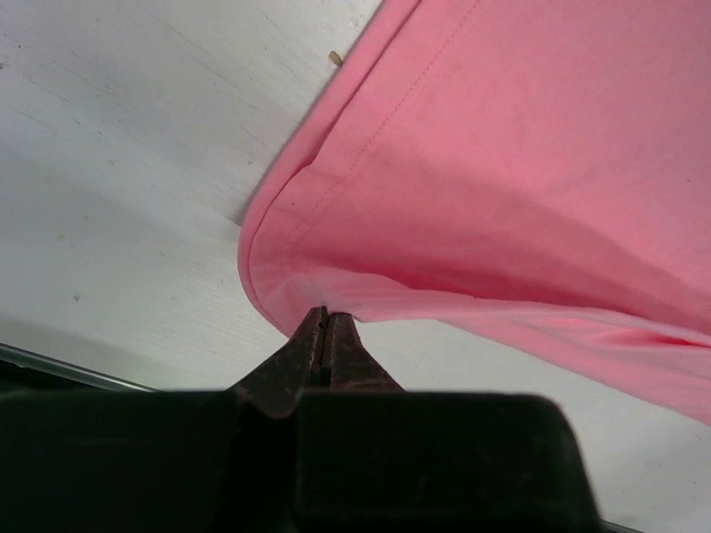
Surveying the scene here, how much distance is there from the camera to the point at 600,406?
1.172 feet

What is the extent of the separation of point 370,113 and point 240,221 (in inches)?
2.97

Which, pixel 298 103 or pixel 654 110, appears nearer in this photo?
pixel 298 103

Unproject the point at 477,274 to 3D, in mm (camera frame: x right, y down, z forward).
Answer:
(73, 2, 246)

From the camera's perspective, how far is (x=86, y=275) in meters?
0.205

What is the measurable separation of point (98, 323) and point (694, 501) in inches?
26.90

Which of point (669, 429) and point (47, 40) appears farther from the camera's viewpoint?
point (669, 429)

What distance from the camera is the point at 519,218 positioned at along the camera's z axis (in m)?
0.227

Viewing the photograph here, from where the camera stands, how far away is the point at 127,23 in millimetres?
149

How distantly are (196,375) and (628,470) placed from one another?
1.460 ft

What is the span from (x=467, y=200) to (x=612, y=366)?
20.0 centimetres

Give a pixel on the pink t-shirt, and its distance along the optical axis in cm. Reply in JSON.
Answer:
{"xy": [522, 167], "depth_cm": 20.9}

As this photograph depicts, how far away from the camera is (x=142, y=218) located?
19.3 cm

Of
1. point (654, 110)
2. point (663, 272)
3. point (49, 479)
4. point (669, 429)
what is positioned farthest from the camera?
point (669, 429)

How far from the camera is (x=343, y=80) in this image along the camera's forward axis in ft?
0.564

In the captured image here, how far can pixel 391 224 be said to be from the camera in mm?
217

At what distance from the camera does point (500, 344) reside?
287 mm

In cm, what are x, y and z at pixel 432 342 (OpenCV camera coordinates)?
(5.4, 4.5, 27.4)
